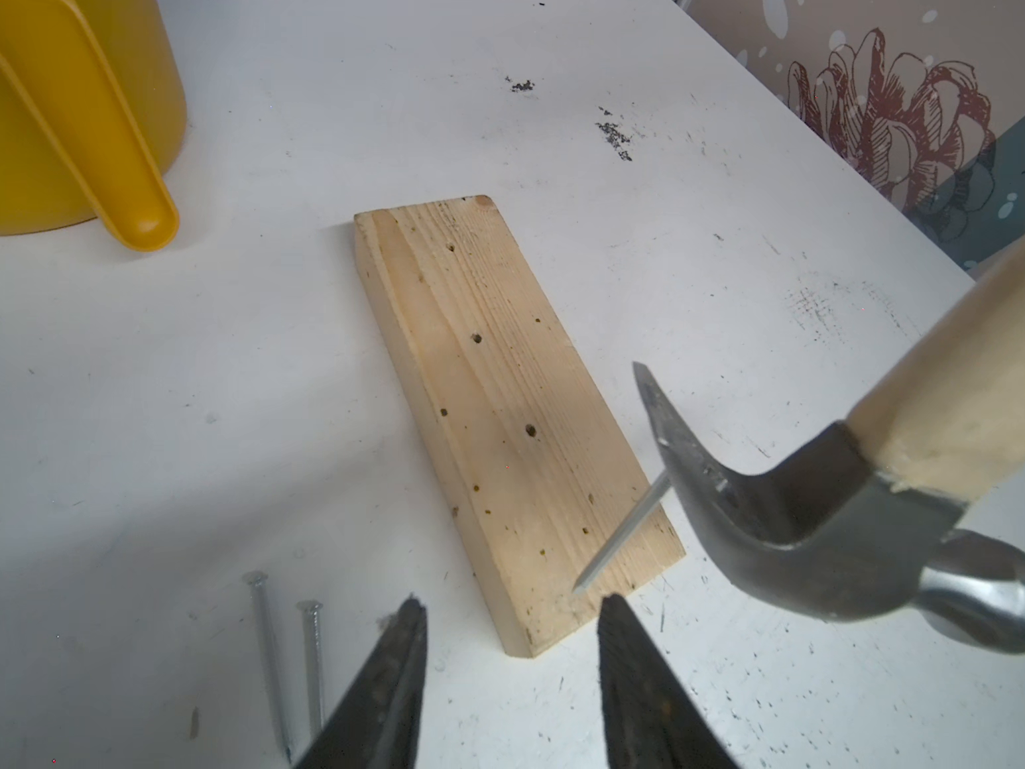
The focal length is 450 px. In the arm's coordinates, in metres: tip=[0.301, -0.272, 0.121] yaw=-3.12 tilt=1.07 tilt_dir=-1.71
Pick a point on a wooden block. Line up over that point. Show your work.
Wooden block: at (538, 472)
Spot straight below the gripper: (439, 643)
Error right in the image ≈ 0.031 m
Error up in the image ≈ 0.056 m
Image right, in the arm's axes = (cos(yaw), sin(yaw)) = (cos(-3.12), sin(-3.12)) = (-1.000, -0.022)
Image up, in the arm's axes = (-sin(yaw), cos(yaw)) = (0.022, -1.000)
Move = error right · image right + error up · image up = 0.031 · (-1.000, -0.022) + 0.056 · (0.022, -1.000) = (-0.030, -0.057) m
Target = tip + move = (0.301, -0.272) + (-0.030, -0.057) = (0.271, -0.329) m
Distance to move = √((-0.030)² + (-0.057)²) = 0.064 m
Lined up before the move (within 0.02 m)? 0.064 ≥ 0.02, so no
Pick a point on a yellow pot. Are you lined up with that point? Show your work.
Yellow pot: at (34, 110)
Spot straight below the gripper: (439, 643)
Error right in the image ≈ -0.157 m
Error up in the image ≈ 0.136 m
Image right, in the arm's axes = (cos(yaw), sin(yaw)) = (cos(-3.12), sin(-3.12)) = (-1.000, -0.022)
Image up, in the arm's axes = (-sin(yaw), cos(yaw)) = (0.022, -1.000)
Move = error right · image right + error up · image up = -0.157 · (-1.000, -0.022) + 0.136 · (0.022, -1.000) = (0.160, -0.133) m
Target = tip + move = (0.301, -0.272) + (0.160, -0.133) = (0.461, -0.405) m
Distance to move = √(0.160² + (-0.133)²) = 0.208 m
Lined up (within 0.02 m)? 0.208 ≥ 0.02, so no
